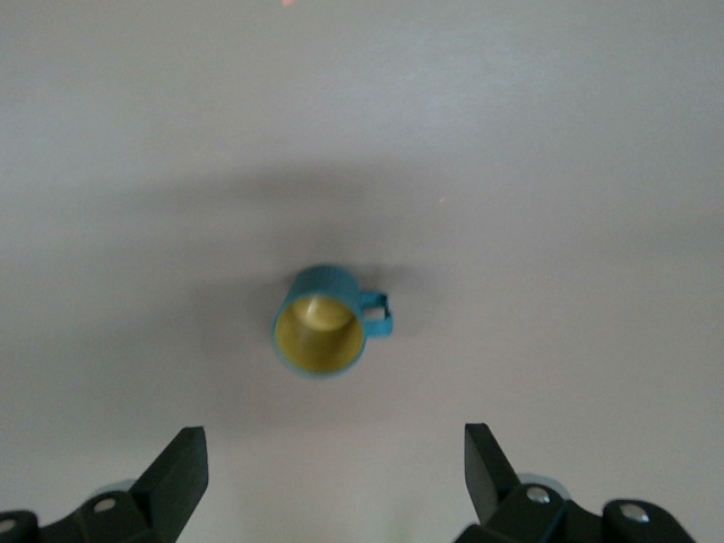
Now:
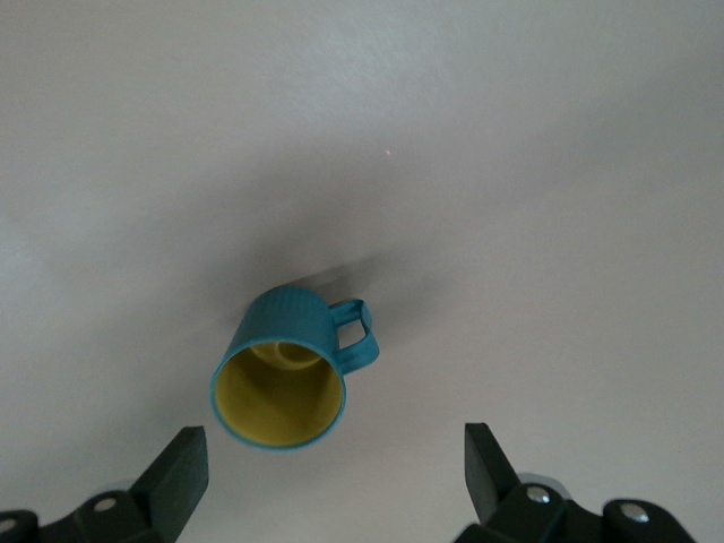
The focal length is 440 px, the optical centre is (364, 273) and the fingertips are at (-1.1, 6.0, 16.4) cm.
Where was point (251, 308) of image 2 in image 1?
[304, 274]
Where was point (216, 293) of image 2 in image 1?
[279, 254]
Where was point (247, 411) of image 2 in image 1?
[292, 339]
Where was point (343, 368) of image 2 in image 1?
[366, 333]
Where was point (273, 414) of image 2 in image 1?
[301, 349]
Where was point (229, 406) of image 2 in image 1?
[282, 332]
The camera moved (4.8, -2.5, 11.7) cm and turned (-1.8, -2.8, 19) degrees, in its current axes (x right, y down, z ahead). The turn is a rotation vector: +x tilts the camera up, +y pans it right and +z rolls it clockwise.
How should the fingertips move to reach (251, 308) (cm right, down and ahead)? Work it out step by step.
Match in image 1: (304, 274)
Lens distortion: small
Without the rotation = (304, 274) rotated by (1.8, 2.8, -19) degrees = (327, 276)
Shift in x = 327 − 251 = 76 px
Pixels from centre = 327 − 364 = -37 px
Depth = (focal length × move right − pixels from centre × move ahead) / shift = (440 × 4.8 − (-37) × 11.7) / 76 = (2112 − (-432.9)) / 76 = 2544.9 / 76 = 33.5 cm
Right of the camera = (x − centre x) × depth / focal length = (251 − 364) × 33.5 / 440 = -8.6 cm
Down from the camera = (y − centre y) × depth / focal length = (308 − 273) × 33.5 / 440 = 2.7 cm
Offset = (right, down, depth) − fingertips = (-8.6, 2.7, 33.5) − (-1.1, 6.0, 16.4) = (-7.5, -3.3, 17.1) cm
Between the fingers? no
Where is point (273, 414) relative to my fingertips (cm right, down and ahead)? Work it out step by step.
Match in image 1: (301, 349)
Lens distortion: small
Without the rotation = (301, 349) rotated by (1.8, 2.8, -19) degrees = (348, 347)
Shift in x = 348 − 273 = 75 px
Pixels from centre = 348 − 364 = -16 px
Depth = (focal length × move right − pixels from centre × move ahead) / shift = (440 × 4.8 − (-16) × 11.7) / 75 = (2112 − (-187.2)) / 75 = 2299.2 / 75 = 30.7 cm
Right of the camera = (x − centre x) × depth / focal length = (273 − 364) × 30.7 / 440 = -6.3 cm
Down from the camera = (y − centre y) × depth / focal length = (414 − 273) × 30.7 / 440 = 9.8 cm
Offset = (right, down, depth) − fingertips = (-6.3, 9.8, 30.7) − (-1.1, 6.0, 16.4) = (-5.2, 3.8, 14.3) cm
Between the fingers? no
